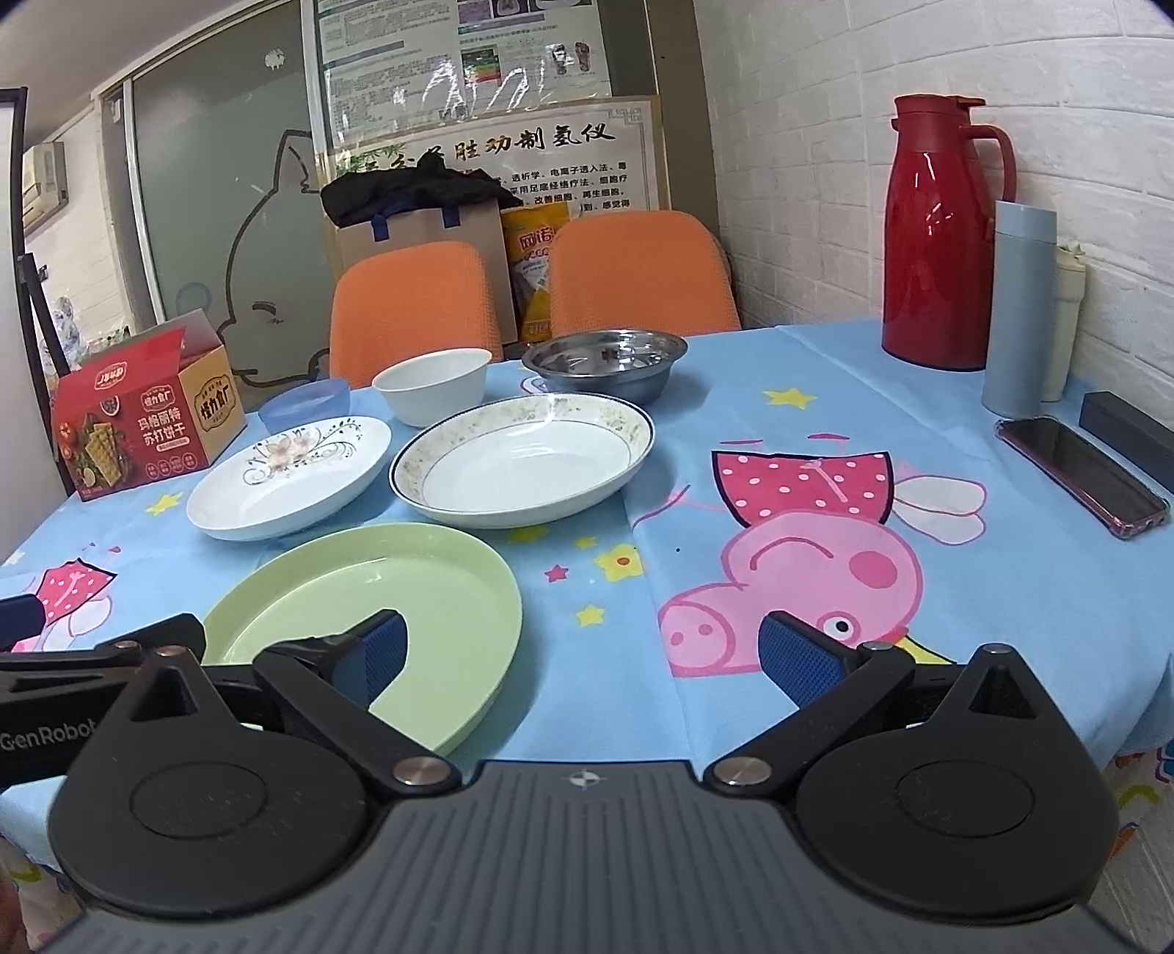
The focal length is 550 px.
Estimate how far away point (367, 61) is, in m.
1.109
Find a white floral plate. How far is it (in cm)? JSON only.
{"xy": [536, 459], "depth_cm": 40.5}
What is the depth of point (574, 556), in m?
0.296
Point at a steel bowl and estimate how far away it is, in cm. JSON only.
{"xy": [601, 352], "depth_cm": 51.8}
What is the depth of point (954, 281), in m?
0.442
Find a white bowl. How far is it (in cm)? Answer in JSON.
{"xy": [425, 389], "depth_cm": 45.0}
